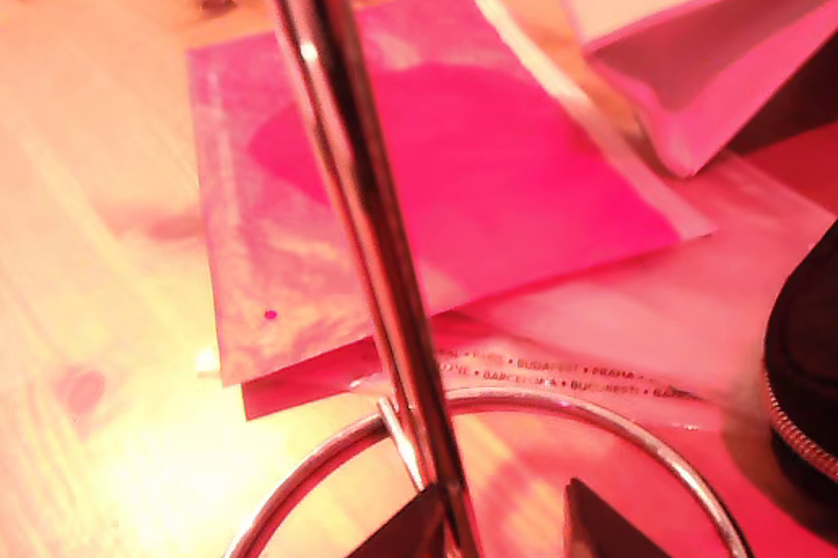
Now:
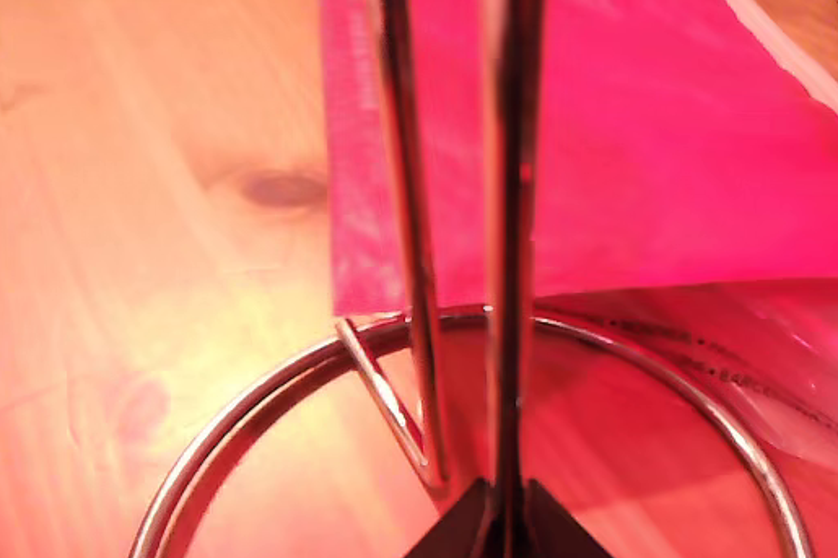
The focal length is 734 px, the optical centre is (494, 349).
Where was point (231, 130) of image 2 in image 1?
[135, 191]
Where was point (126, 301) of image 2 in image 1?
[64, 322]
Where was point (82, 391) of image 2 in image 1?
[37, 387]
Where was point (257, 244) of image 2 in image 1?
[162, 268]
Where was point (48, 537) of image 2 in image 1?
[23, 483]
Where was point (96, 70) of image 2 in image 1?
[22, 163]
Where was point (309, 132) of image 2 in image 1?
[197, 183]
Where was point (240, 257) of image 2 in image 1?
[149, 279]
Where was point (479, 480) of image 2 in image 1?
on the gripper
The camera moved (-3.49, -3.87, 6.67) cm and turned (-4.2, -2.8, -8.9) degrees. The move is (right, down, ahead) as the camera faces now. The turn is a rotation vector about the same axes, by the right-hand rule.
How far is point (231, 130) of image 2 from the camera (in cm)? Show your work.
Same point in image 1: (135, 191)
Lens distortion: small
Without the rotation = (135, 191) rotated by (4.2, 2.8, 8.9) degrees = (204, 87)
Parallax in y = 87 - 130 = -43 px
Pixels from centre = 87 - 349 = -262 px
Depth = (focal length * move down - pixels from centre * move ahead) / parallax = (734 * (-3.87) - (-262) * 6.67) / (-43) = (-2840.58 - (-1747.54)) / (-43) = -1093.04 / (-43) = 25.4 cm
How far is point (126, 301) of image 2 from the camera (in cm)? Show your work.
Same point in image 1: (64, 322)
Lens distortion: small
Without the rotation = (64, 322) rotated by (4.2, 2.8, 8.9) degrees = (121, 207)
Parallax in y = 207 - 301 = -94 px
Pixels from centre = 207 - 349 = -142 px
Depth = (focal length * move down - pixels from centre * move ahead) / parallax = (734 * (-3.87) - (-142) * 6.67) / (-94) = (-2840.58 - (-947.14)) / (-94) = -1893.44 / (-94) = 20.1 cm
